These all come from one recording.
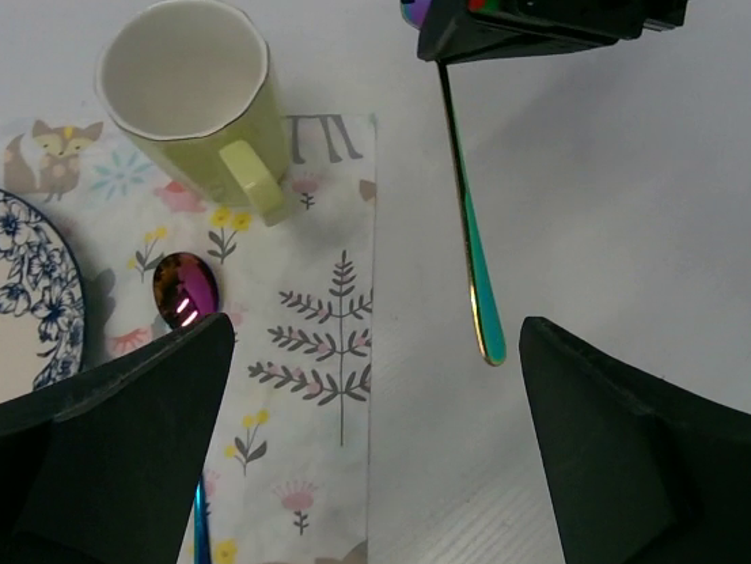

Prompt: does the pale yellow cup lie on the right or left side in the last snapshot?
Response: left

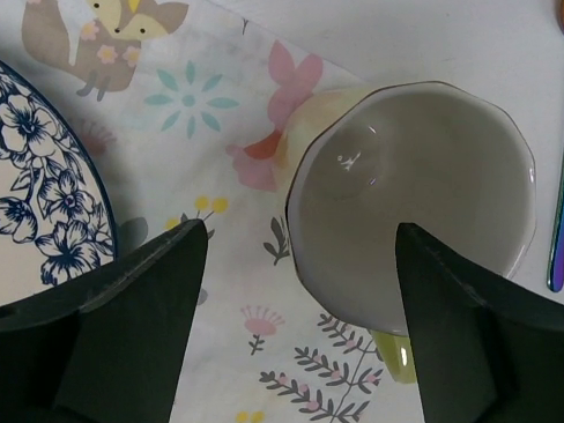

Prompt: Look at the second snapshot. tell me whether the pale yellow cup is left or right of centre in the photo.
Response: right

